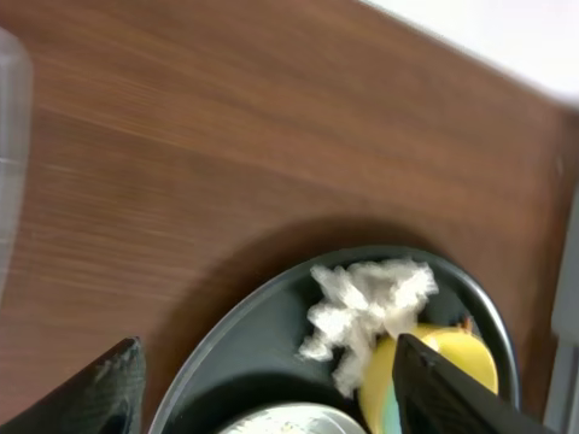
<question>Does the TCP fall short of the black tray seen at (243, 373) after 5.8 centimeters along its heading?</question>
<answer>Yes</answer>
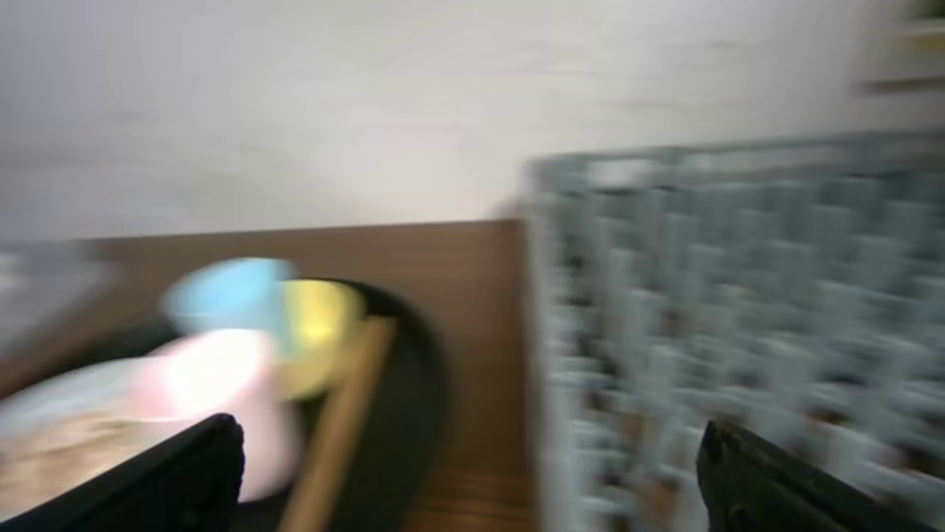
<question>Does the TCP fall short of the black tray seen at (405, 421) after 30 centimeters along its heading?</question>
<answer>No</answer>
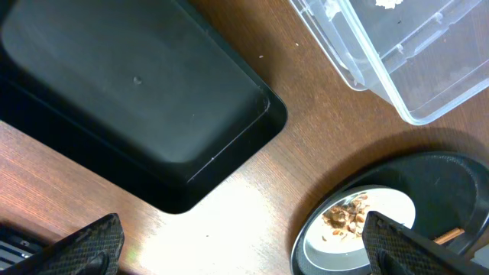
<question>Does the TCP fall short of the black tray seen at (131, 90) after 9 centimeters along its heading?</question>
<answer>Yes</answer>
